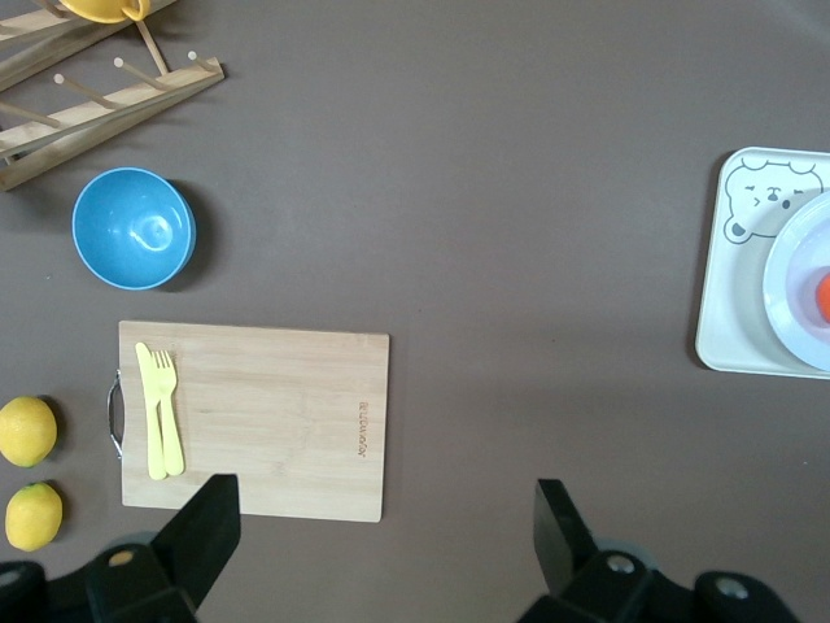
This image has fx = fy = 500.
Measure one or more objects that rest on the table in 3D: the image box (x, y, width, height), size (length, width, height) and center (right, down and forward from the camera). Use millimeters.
1. blue bowl: [73, 167, 123, 124], [131, 122, 51], [-320, -95, 586] mm

